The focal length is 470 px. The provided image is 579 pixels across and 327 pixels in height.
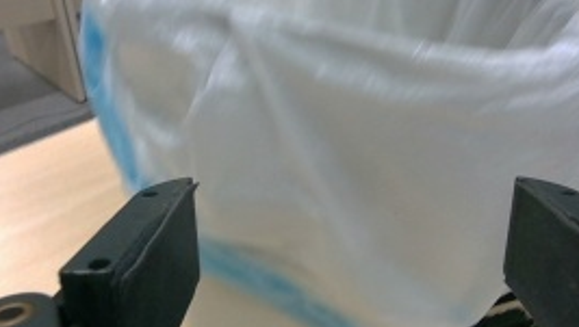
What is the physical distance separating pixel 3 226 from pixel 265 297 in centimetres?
27.9

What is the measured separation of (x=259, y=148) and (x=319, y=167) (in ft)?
0.074

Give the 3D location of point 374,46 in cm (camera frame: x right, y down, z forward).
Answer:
(2.6, -3.6, 14.3)

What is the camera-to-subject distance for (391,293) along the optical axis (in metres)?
0.200

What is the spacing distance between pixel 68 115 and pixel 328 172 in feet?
5.961

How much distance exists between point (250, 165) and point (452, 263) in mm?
94

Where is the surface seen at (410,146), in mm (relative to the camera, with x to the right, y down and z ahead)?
(41, -6, 156)

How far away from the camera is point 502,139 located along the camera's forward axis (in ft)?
0.492

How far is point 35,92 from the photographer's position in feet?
6.183

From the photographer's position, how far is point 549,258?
8.3 cm

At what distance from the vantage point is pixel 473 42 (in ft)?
0.930

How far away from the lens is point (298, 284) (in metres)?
0.214

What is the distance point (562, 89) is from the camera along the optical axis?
142mm

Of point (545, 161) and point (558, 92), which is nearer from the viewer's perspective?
point (558, 92)

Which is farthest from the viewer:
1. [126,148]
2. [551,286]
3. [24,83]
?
[24,83]

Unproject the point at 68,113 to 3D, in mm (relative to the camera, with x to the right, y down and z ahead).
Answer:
(-812, -183, 1786)

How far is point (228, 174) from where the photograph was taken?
0.175m

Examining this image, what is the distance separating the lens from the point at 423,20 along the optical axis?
0.301 metres

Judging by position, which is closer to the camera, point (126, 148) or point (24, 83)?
point (126, 148)

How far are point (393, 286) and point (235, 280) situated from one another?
0.077 m

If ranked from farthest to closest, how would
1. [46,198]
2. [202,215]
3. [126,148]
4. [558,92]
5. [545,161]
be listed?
[46,198]
[126,148]
[202,215]
[545,161]
[558,92]

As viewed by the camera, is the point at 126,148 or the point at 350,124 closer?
the point at 350,124

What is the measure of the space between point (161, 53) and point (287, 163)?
0.057 m
